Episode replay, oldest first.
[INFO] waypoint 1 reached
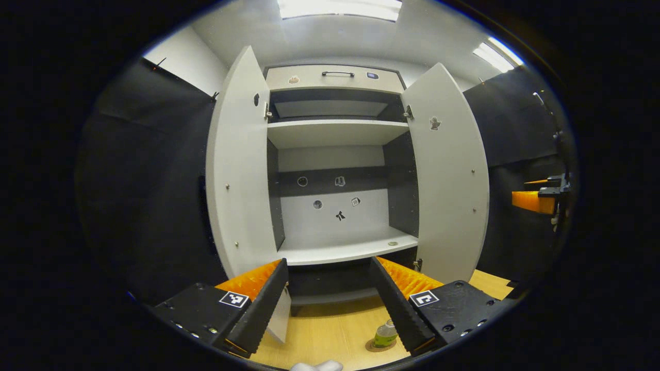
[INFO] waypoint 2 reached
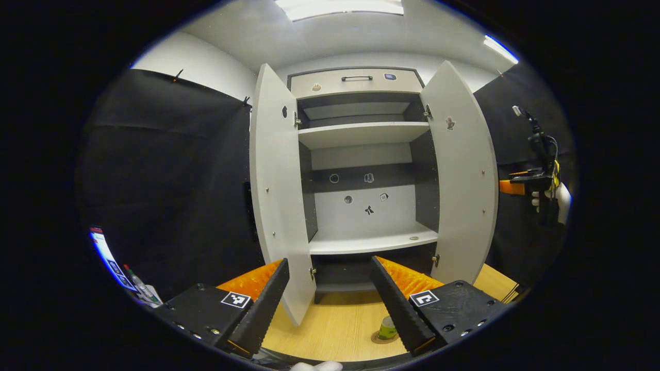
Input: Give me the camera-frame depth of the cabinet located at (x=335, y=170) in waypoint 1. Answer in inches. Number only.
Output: 27.0
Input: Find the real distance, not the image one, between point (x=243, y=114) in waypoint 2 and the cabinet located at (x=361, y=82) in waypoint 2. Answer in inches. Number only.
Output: 35.5
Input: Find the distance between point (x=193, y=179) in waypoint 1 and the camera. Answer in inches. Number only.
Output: 26.9
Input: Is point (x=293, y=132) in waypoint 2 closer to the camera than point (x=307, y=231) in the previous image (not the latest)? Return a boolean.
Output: true
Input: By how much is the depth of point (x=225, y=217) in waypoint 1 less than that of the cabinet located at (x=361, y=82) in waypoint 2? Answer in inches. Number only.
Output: 10.6
